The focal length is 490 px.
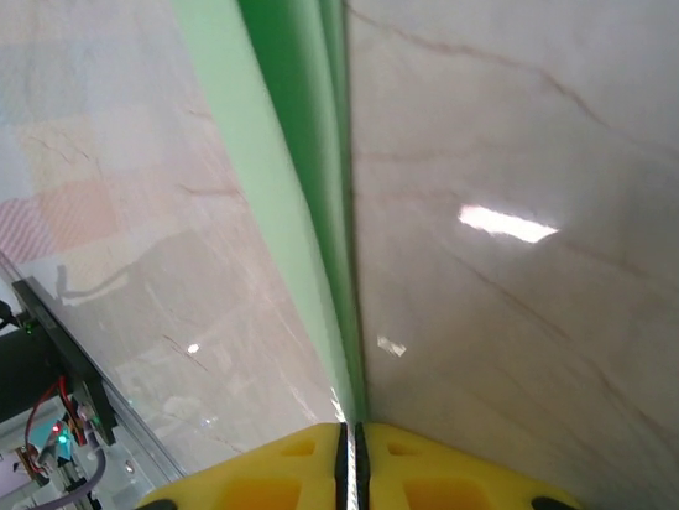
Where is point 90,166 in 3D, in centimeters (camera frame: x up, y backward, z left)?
(3.0, -16.4, 8.4)

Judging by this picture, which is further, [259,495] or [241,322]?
[241,322]

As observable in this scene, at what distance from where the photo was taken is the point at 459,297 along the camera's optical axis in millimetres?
64

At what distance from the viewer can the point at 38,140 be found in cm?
20.4

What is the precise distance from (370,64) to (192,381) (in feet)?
0.46

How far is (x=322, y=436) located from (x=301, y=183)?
4.2cm

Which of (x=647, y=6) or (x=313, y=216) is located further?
(x=313, y=216)

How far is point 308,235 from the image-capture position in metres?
0.08

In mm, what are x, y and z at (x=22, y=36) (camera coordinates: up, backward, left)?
(75, -168, 109)

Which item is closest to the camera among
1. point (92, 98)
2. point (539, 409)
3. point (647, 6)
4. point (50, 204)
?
point (647, 6)

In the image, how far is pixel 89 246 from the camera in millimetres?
207

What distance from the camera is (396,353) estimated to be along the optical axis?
7.9 cm

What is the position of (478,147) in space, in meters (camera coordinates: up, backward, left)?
(0.012, -0.054, -0.016)

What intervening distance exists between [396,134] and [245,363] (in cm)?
8.5

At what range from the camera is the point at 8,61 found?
0.19m

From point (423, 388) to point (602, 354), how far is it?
0.102 feet

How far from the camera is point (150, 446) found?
0.921 ft

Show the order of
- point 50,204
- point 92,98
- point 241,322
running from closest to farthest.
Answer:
1. point 241,322
2. point 92,98
3. point 50,204

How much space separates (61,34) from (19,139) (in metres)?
0.12

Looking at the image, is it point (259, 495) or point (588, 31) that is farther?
point (259, 495)

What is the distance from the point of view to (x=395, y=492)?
0.208 feet

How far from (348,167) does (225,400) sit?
107 mm

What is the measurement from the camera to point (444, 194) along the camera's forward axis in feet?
0.20
